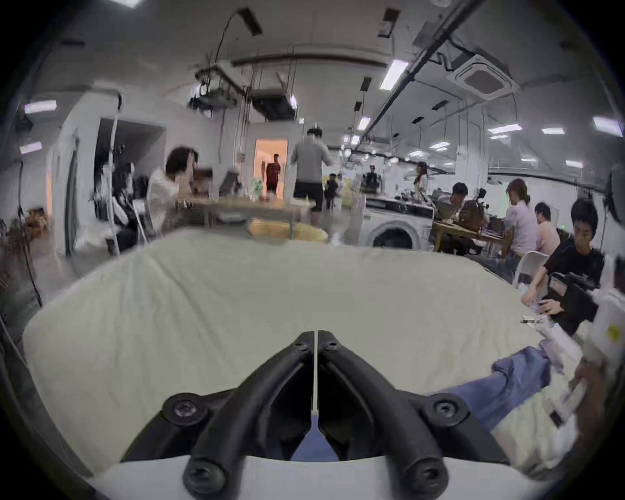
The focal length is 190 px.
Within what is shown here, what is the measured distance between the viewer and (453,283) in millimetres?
648

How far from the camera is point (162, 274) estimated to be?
1.505 feet

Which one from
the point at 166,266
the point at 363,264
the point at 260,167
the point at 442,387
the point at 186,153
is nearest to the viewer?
the point at 442,387

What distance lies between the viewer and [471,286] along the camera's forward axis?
2.037ft

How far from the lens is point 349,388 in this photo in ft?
0.20

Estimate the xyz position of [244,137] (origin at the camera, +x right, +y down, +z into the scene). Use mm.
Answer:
(-2292, -3819, 5222)

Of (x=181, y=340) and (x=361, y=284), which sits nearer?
(x=181, y=340)

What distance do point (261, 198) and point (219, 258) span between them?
27.24 inches

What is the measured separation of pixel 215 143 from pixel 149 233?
16.939 ft

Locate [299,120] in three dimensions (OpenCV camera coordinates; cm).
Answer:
(-46.5, -448.9, 538.0)

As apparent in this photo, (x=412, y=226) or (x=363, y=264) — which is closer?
(x=363, y=264)

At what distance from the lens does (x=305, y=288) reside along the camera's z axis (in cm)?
53.4

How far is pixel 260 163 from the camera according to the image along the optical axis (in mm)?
5704

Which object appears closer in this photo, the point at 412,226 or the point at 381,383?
the point at 381,383

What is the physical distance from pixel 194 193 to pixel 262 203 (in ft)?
1.91

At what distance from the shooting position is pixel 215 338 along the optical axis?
302mm

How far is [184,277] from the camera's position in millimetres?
476

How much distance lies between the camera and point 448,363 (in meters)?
0.28

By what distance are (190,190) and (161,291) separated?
1.05 meters

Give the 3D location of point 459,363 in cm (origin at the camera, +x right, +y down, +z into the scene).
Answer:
(32.3, 24.8, 27.1)

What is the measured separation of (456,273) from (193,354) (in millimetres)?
1077

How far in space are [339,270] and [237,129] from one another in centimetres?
618.0

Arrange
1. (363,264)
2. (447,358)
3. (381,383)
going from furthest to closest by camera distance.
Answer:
(363,264)
(447,358)
(381,383)
